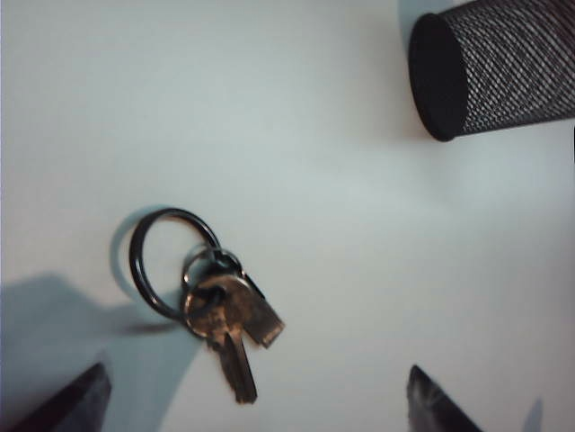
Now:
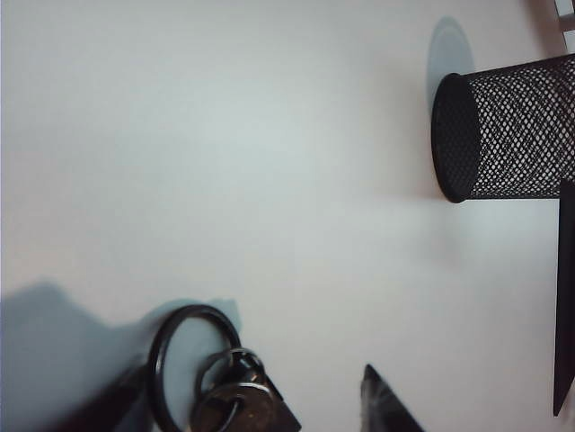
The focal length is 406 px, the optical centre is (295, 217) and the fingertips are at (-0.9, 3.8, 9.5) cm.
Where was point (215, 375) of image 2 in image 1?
[201, 273]
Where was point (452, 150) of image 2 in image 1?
[435, 86]
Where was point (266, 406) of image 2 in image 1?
[245, 296]
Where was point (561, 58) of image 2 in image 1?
out of view
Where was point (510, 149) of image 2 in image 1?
[498, 84]
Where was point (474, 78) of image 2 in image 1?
[453, 18]
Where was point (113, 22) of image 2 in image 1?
out of view
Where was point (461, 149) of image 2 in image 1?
[445, 85]
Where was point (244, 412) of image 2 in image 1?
[226, 301]
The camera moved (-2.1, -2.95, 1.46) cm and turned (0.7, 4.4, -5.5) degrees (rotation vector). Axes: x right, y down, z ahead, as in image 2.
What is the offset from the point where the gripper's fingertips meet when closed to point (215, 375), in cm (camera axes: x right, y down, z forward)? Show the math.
Same point in image 1: (201, 273)
Lens distortion: small
With the camera's turn undone = (201, 273) rotated by (-0.7, -4.4, 5.5) degrees = (162, 268)
Disparity in y = 268 - 375 = -107 px
Pixels from centre = 268 - 217 = 51 px
Depth = (focal length · move down - pixels from centre · move ahead) / disparity = (406 · (-2.95) - 51 · 1.46) / (-107) = (-1197.7 - 74.46) / (-107) = -1272.16 / (-107) = 11.9 cm
Right of the camera = (x - centre x) · depth / focal length = (215 - 295) · 11.9 / 406 = -2.3 cm
Down from the camera = (y - centre y) · depth / focal length = (375 - 217) · 11.9 / 406 = 4.6 cm
Offset = (right, down, depth) - fingertips = (-2.3, 4.6, 11.9) - (-0.9, 3.8, 9.5) = (-1.4, 0.8, 2.4) cm
If I closed now, would that point be between the fingertips? no
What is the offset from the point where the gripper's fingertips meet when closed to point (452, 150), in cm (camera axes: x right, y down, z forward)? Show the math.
Same point in image 1: (435, 86)
Lens distortion: small
With the camera's turn undone = (435, 86) rotated by (-0.7, -4.4, 5.5) degrees = (412, 107)
Disparity in y = 107 - 150 = -43 px
Pixels from centre = 107 - 217 = -110 px
Depth = (focal length · move down - pixels from centre · move ahead) / disparity = (406 · (-2.95) - (-110) · 1.46) / (-43) = (-1197.7 - (-160.6)) / (-43) = -1037.1 / (-43) = 24.1 cm
Right of the camera = (x - centre x) · depth / focal length = (452 - 295) · 24.1 / 406 = 9.3 cm
Down from the camera = (y - centre y) · depth / focal length = (150 - 217) · 24.1 / 406 = -4.0 cm
Offset = (right, down, depth) - fingertips = (9.3, -4.0, 24.1) - (-0.9, 3.8, 9.5) = (10.2, -7.8, 14.6) cm
If I closed now, would that point be between the fingertips? no
